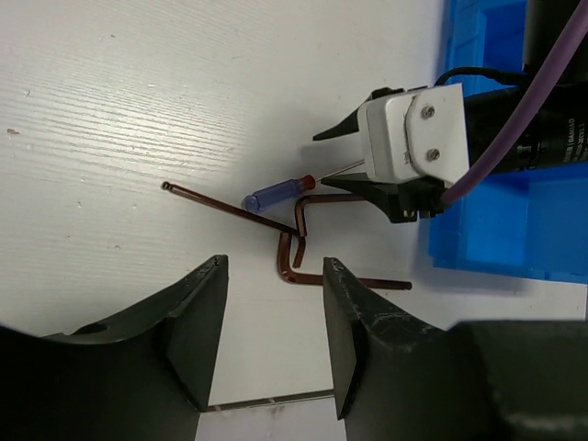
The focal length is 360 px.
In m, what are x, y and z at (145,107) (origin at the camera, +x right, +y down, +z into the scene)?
(-0.112, -0.093, 0.285)

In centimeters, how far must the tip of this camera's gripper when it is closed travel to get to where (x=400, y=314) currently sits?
7.1

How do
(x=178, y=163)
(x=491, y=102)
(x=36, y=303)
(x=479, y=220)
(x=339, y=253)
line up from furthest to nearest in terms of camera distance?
(x=479, y=220) > (x=339, y=253) > (x=178, y=163) > (x=36, y=303) > (x=491, y=102)

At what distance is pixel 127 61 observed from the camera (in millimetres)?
278

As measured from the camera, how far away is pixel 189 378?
0.096 meters

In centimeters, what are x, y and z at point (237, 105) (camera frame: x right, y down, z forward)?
(-4.4, -10.6, 32.2)

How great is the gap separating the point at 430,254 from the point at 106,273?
342 mm

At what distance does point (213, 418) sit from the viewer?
31.5 cm

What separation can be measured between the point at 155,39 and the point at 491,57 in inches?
16.99

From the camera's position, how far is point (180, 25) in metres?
0.296

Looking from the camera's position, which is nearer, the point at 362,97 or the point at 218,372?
the point at 218,372

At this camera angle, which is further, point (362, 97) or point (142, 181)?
point (362, 97)

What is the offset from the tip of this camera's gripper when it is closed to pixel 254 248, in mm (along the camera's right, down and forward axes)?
(-24, 6, 183)

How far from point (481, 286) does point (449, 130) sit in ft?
1.297

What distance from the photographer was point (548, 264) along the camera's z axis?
1.657 feet

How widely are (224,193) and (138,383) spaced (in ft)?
0.854

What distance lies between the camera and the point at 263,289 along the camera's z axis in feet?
1.106

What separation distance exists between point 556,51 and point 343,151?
0.823ft

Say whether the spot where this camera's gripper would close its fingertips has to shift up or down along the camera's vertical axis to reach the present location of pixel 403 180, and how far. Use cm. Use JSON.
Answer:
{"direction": "up", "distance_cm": 3.8}

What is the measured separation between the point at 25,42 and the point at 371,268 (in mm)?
359

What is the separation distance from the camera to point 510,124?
14.3 centimetres

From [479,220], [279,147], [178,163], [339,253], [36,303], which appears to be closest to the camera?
[36,303]

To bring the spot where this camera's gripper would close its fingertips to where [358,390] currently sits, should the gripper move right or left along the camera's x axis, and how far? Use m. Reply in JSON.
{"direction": "right", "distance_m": 0.021}

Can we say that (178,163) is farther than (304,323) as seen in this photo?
No

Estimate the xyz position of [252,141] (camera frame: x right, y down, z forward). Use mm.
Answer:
(-32, -75, 329)

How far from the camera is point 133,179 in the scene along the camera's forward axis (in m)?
0.282

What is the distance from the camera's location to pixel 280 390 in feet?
1.142
